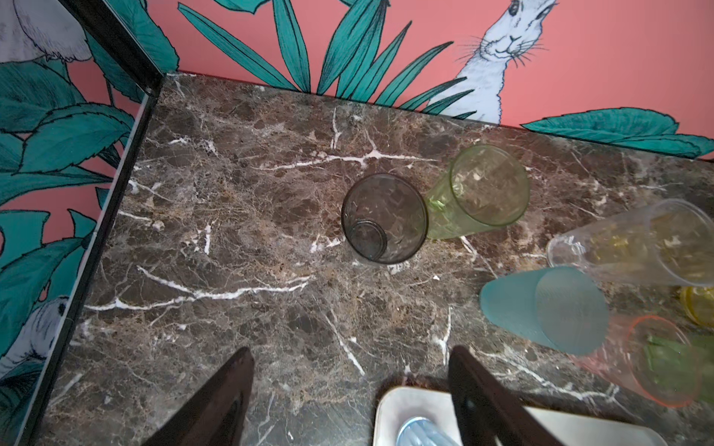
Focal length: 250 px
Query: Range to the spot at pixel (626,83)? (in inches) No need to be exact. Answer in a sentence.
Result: The spot at pixel (626,83) has a depth from the camera of 14 in.
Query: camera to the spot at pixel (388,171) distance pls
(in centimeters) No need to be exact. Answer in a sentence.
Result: Seen from the camera, the spot at pixel (388,171) lies at a depth of 40 cm.
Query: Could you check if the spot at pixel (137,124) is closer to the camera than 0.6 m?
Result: yes
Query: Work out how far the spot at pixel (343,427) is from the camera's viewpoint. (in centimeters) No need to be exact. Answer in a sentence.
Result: The spot at pixel (343,427) appears at a camera distance of 32 cm.
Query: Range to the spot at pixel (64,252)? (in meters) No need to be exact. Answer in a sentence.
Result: From the lens, the spot at pixel (64,252) is about 0.34 m away.
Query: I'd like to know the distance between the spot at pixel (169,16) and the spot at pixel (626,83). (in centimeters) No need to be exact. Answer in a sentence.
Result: The vector from the spot at pixel (169,16) to the spot at pixel (626,83) has a length of 64 cm.
